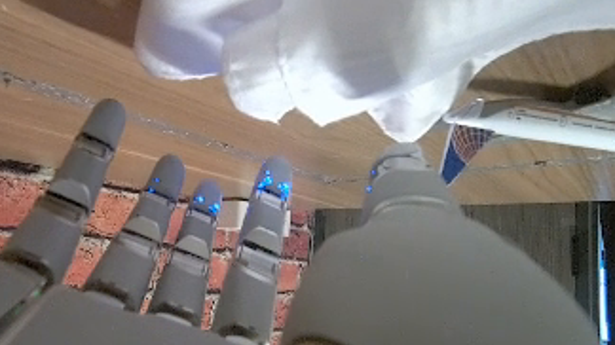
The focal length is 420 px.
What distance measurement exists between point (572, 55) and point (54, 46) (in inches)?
8.97

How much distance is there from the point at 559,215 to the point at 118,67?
165.4 cm

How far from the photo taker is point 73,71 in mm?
211

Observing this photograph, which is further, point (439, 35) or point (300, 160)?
point (300, 160)

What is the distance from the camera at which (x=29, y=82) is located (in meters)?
0.22

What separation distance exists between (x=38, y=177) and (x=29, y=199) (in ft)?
0.10

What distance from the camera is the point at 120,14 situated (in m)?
0.16

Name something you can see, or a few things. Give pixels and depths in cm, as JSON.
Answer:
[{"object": "toy plane", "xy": [581, 124], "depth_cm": 24.3}]

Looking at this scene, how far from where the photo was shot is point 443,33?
0.12m

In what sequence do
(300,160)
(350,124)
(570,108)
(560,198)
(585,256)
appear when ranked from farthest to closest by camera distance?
(585,256) > (560,198) > (300,160) > (350,124) > (570,108)

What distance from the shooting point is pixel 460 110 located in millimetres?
220

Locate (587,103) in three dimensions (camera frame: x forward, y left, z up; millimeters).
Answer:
(240, -126, 28)

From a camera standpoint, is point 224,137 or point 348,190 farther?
point 348,190

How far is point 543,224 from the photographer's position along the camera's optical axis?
1607 millimetres

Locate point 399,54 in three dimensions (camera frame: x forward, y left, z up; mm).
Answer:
(123, -22, 28)

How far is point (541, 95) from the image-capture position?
0.827 ft

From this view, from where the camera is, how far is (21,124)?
0.30m

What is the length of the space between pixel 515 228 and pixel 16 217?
1584 millimetres
